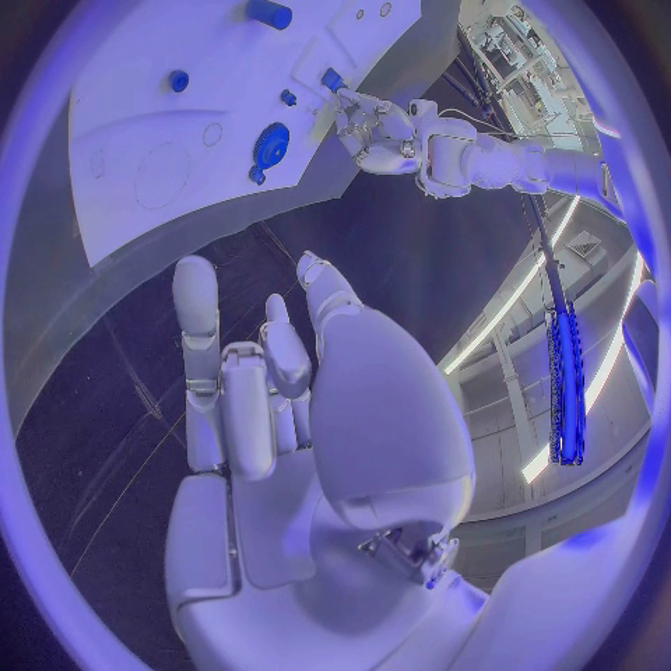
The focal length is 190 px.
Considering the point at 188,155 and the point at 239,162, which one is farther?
the point at 239,162

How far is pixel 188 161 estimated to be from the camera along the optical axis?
0.134 meters

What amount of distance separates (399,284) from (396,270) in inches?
2.24

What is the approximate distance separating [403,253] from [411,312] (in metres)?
0.242

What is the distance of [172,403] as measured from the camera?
0.531 meters

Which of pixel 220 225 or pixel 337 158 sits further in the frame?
pixel 337 158

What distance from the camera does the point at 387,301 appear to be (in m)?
0.897

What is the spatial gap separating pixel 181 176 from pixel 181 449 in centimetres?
70.5

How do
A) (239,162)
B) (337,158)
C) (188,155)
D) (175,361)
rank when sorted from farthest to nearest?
1. (175,361)
2. (337,158)
3. (239,162)
4. (188,155)

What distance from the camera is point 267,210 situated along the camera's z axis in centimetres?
36.2

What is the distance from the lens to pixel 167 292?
1.978 ft

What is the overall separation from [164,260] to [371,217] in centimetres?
76.4

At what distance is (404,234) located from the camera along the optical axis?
740mm

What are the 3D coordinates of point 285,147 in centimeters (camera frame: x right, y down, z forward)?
(-6.2, -21.8, 21.9)

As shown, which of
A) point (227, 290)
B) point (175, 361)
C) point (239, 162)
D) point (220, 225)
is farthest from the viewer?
point (227, 290)

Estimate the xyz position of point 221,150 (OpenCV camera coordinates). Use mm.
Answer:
(-126, -174, 160)

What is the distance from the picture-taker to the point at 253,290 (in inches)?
31.97

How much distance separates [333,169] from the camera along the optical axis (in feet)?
1.519

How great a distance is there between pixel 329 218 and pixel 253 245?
0.384 metres

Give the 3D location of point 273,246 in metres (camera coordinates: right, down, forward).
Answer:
(-0.286, -0.366, 0.914)

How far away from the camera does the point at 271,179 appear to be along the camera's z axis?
28.8cm

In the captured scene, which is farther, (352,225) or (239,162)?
(352,225)

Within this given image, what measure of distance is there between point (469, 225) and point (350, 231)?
54.7cm
